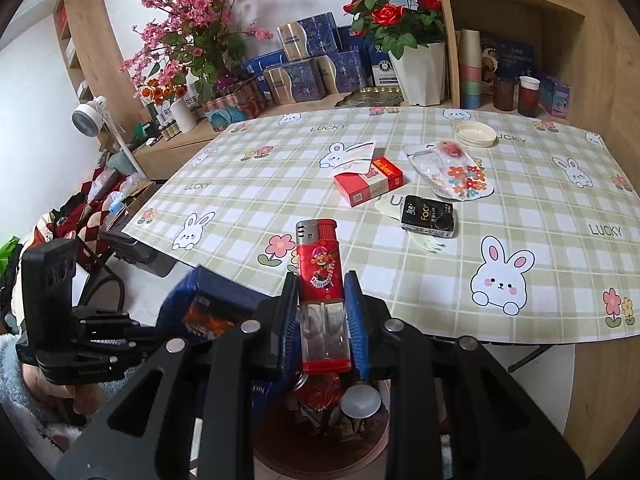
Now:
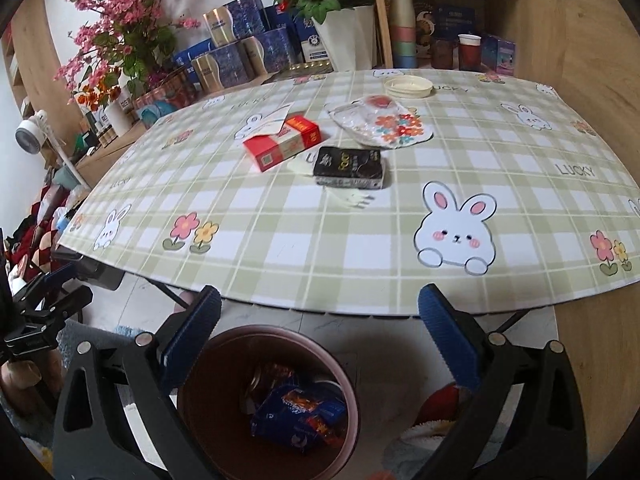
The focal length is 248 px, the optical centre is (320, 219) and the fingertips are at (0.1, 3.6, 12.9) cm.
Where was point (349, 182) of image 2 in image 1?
[428, 231]
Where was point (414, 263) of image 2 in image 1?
[469, 301]
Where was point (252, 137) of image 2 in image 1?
[342, 172]
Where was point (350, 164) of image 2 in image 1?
[429, 215]
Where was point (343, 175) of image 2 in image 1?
[424, 225]
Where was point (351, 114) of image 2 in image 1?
[428, 162]
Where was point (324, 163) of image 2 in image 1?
[410, 212]
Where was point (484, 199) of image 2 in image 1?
[525, 254]
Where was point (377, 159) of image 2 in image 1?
[450, 213]
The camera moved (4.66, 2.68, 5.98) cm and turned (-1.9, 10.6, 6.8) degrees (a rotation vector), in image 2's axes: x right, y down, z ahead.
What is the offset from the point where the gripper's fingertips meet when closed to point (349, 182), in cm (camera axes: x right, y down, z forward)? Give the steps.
In image 1: (428, 231)
Lens distortion: small
With the camera's turn undone = (428, 231) rotated by (1.9, -10.6, -6.8) degrees = (377, 213)
Parallax in y = 213 − 182 = 31 px
Pixels from centre = 213 − 219 = -6 px
Depth = (focal length × move down − pixels from centre × move ahead) / parallax = (248 × 2.68 − (-6) × 5.98) / 31 = (664.64 − (-35.88)) / 31 = 700.52 / 31 = 22.6 cm
Right of the camera = (x − centre x) × depth / focal length = (349 − 320) × 22.6 / 248 = 2.6 cm
Down from the camera = (y − centre y) × depth / focal length = (182 − 219) × 22.6 / 248 = -3.4 cm
From the fingertips = (right, down, depth) − fingertips = (2.6, -3.4, 22.6) − (0.1, 3.6, 12.9) = (2.5, -7.0, 9.7) cm
Between the fingers? no
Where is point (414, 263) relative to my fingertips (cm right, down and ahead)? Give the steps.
In image 1: (469, 301)
Lens distortion: too large to triangulate
Depth by eye ≈ 17.3 cm
Right of the camera ≈ 7.0 cm
Down from the camera ≈ 3.3 cm
From the fingertips = (right, down, depth) − fingertips = (7.0, 3.3, 17.3) − (0.1, 3.6, 12.9) = (6.9, -0.3, 4.4) cm
Between the fingers? no
